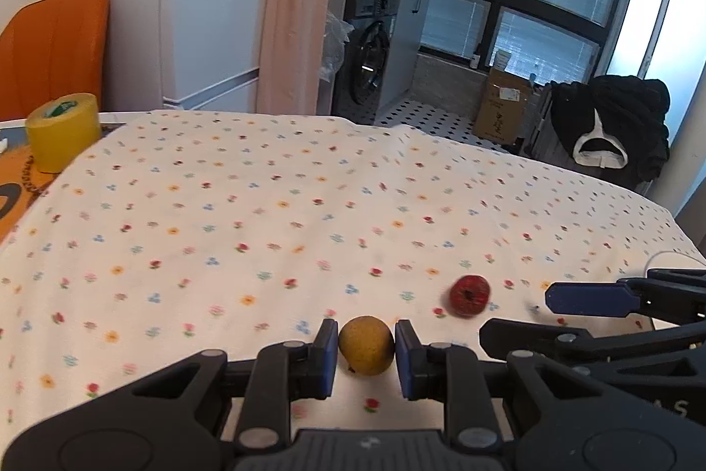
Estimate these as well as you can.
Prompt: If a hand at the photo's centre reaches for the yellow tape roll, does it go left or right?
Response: left

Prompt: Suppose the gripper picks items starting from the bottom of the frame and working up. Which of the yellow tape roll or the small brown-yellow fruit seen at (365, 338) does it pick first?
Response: the small brown-yellow fruit

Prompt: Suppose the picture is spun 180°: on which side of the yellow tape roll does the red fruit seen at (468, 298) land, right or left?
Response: left

